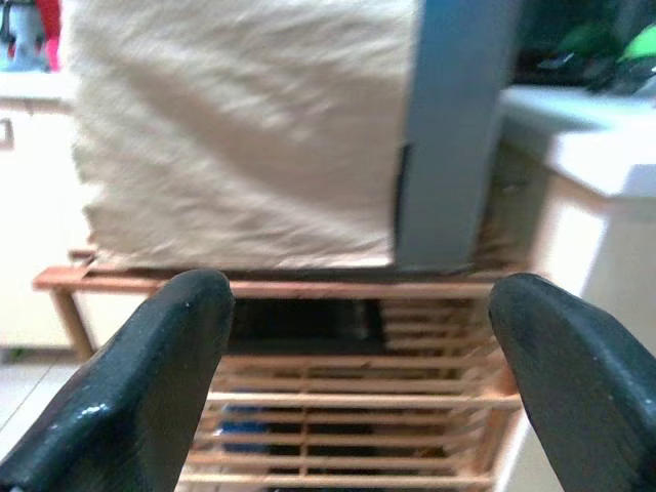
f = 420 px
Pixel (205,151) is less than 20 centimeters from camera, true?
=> no
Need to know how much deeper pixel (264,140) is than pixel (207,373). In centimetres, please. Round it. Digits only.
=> 30
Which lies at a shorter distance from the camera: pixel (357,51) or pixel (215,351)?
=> pixel (215,351)
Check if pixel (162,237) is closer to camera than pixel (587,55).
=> yes
